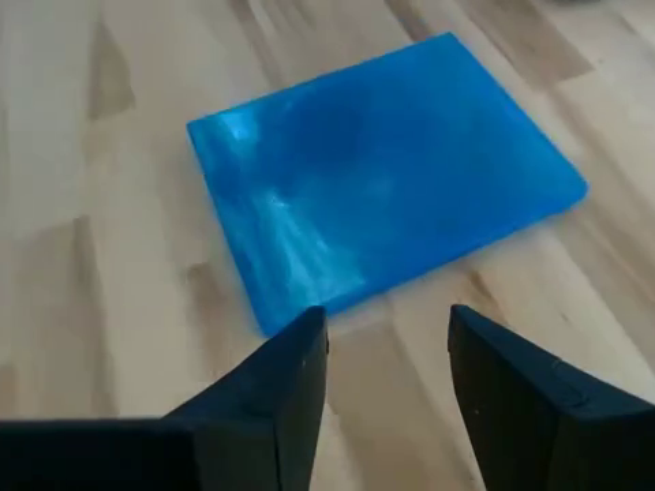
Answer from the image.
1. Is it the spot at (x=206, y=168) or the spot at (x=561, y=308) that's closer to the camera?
spot at (x=561, y=308)
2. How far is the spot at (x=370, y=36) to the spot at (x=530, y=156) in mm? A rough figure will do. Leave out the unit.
141
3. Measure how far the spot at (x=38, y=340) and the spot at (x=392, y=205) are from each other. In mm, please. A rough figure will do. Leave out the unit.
185
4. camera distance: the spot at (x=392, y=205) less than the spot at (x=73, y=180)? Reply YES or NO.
YES
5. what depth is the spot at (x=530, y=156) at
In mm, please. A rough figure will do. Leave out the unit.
229
